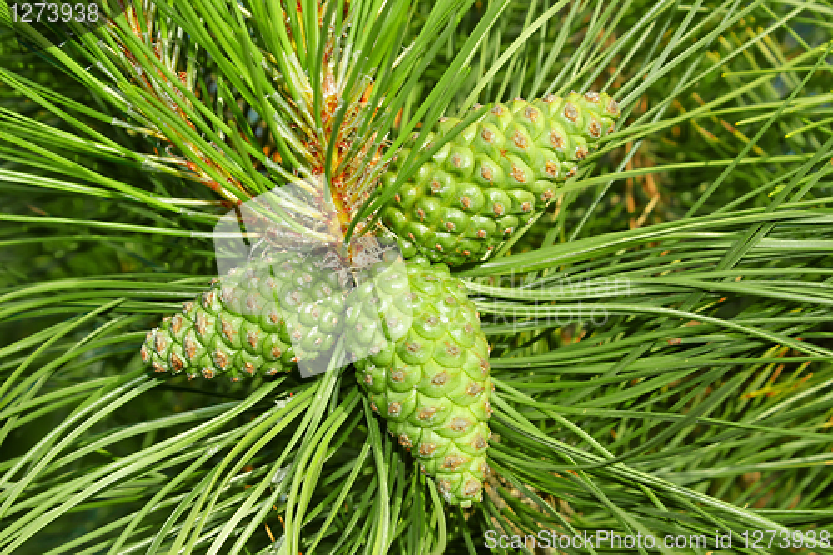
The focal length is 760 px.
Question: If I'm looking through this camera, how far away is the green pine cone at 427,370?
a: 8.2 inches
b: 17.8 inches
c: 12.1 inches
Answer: a

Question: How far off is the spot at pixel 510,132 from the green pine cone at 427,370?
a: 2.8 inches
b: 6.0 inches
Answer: a

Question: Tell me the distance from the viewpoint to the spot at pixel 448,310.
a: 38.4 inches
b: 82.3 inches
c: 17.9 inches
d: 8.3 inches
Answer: d

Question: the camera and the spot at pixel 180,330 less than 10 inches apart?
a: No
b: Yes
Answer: b

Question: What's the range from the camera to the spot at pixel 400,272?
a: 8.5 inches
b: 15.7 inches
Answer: a

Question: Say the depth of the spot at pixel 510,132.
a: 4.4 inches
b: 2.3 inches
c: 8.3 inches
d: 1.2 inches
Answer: c

